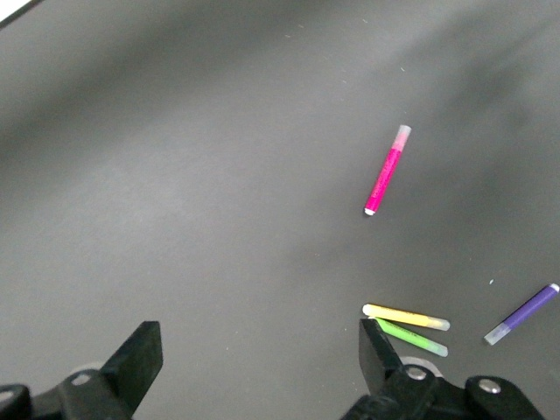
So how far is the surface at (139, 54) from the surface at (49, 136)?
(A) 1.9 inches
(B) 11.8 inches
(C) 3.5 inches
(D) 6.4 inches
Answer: (D)
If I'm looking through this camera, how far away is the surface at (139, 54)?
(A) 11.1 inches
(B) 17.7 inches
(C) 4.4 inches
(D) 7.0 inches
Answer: (B)
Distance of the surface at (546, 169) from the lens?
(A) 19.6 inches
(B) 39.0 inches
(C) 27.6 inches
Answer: (A)
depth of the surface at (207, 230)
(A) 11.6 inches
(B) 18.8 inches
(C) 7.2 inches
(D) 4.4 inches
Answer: (B)
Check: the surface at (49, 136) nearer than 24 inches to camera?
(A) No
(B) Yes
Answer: (B)
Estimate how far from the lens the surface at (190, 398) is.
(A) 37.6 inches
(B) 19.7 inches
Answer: (B)
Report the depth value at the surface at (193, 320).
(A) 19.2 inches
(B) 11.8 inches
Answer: (A)
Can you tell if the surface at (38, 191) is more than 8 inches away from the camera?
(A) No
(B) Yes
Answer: (B)
